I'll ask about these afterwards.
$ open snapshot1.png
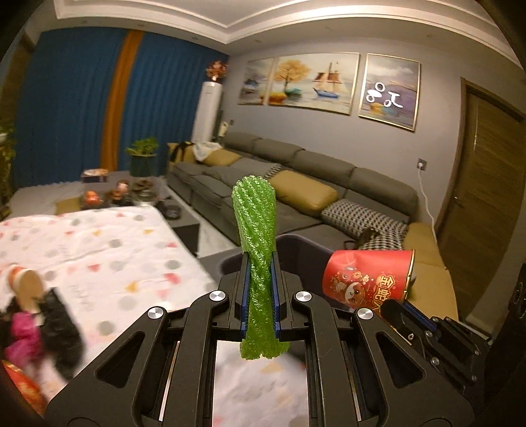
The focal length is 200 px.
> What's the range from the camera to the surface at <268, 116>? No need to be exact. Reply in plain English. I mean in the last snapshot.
Close to 2.5 meters.
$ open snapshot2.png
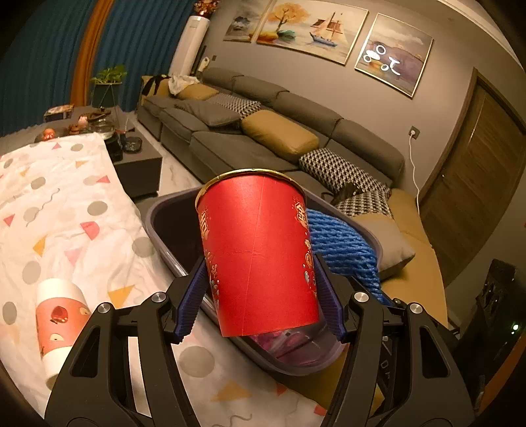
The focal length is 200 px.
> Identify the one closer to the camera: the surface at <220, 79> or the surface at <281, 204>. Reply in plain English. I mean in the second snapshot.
Should be the surface at <281, 204>.
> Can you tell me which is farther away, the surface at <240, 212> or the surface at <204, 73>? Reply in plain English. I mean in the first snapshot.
The surface at <204, 73> is more distant.
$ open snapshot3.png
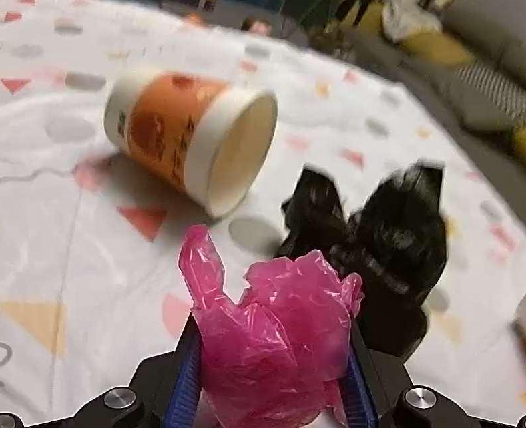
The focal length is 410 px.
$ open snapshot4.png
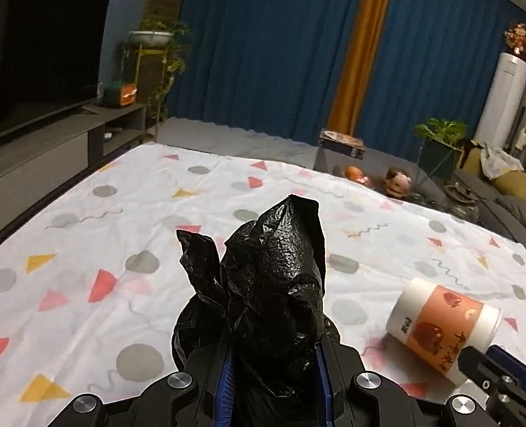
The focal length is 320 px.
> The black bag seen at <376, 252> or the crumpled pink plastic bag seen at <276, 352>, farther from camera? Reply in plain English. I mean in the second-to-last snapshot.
It's the black bag.
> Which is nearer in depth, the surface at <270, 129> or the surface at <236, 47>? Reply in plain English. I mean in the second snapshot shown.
The surface at <270, 129>.
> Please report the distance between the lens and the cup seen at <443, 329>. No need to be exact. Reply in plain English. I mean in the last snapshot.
It's roughly 0.2 meters from the lens.
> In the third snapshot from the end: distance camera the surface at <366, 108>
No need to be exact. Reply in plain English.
That's 1.4 meters.
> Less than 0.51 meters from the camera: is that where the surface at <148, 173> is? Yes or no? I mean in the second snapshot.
No.
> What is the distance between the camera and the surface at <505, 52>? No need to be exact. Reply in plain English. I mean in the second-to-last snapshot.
It's roughly 2.0 meters from the lens.
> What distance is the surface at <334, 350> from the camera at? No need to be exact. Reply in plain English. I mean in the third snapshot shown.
Somewhere near 0.1 meters.
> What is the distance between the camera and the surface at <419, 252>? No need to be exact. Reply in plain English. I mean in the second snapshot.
The depth is 0.5 meters.
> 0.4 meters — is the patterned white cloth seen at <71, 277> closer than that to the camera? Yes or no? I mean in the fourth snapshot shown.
Yes.
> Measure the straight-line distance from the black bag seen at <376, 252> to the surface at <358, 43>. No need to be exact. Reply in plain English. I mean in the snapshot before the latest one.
Somewhere around 2.3 meters.
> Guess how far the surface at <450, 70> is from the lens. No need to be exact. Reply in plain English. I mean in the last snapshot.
That's 2.6 meters.
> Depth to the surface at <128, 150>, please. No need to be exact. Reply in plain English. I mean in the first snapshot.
Its depth is about 1.1 meters.
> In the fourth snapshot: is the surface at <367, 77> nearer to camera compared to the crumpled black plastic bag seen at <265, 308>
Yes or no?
No.
